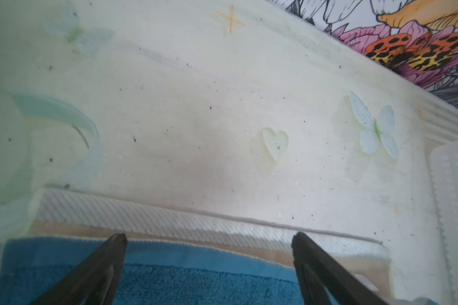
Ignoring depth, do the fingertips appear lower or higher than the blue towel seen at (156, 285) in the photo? In the photo, the fingertips appear higher than the blue towel seen at (156, 285).
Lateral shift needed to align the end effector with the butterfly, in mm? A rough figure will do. 240mm to the right, approximately.
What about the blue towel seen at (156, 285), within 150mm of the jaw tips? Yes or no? yes
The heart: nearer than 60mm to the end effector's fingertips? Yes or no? no
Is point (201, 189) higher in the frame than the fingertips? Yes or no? Yes.
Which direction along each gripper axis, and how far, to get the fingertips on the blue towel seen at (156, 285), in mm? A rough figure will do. The gripper should go 36mm to the left, 48mm down and 6mm forward.
